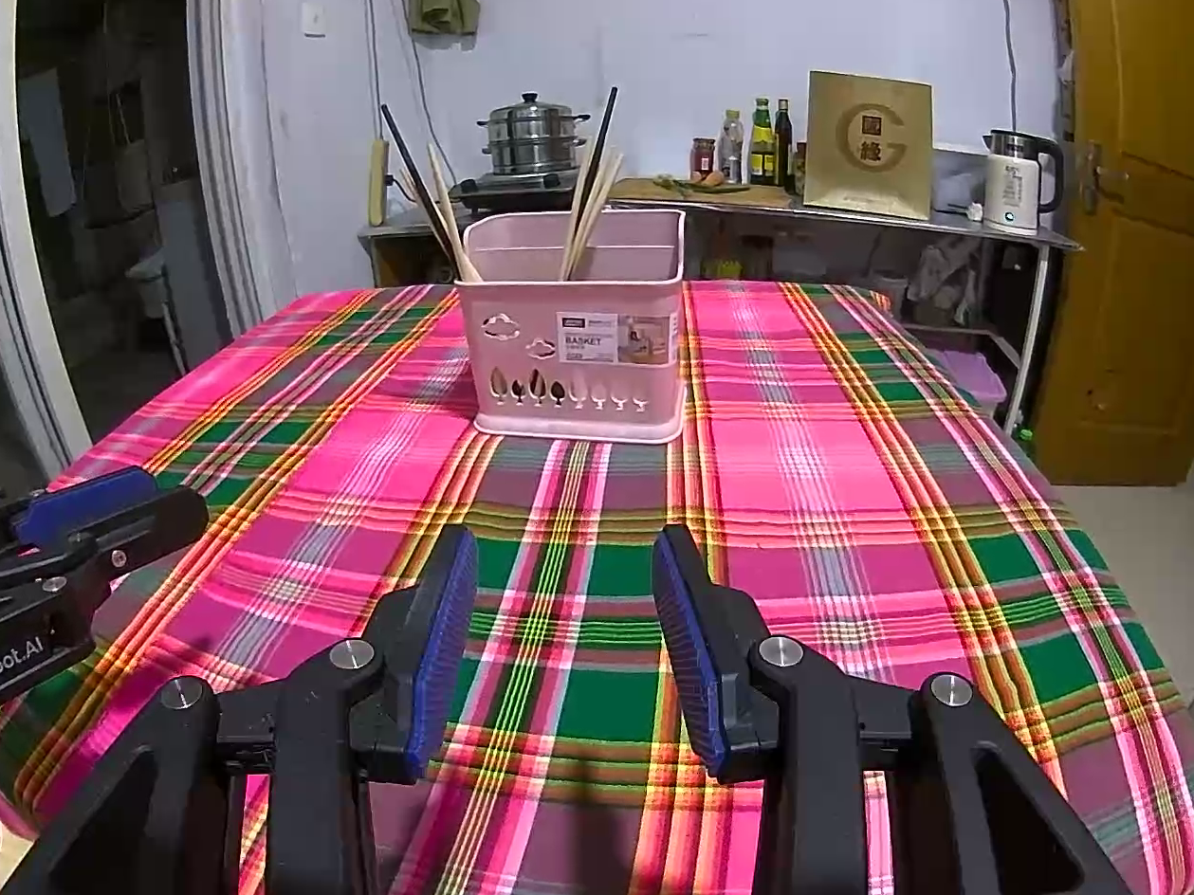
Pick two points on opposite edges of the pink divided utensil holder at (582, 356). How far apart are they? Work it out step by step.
Physical size ≈ 14.0 cm
Opposite edges: (465, 326), (680, 326)
Size in the image = 680 − 465 = 215 px
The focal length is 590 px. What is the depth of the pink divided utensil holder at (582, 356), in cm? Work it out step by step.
Depth = focal length × physical size ÷ size in the image = 590 × 14.0 ÷ 215 = 38.4 cm
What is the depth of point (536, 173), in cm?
143.2
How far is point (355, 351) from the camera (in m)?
0.577
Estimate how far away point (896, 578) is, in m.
0.246
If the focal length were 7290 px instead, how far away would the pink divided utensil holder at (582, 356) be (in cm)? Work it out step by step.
Depth = focal length × physical size ÷ size in the image = 7290 × 14.0 ÷ 215 = 474.7 cm
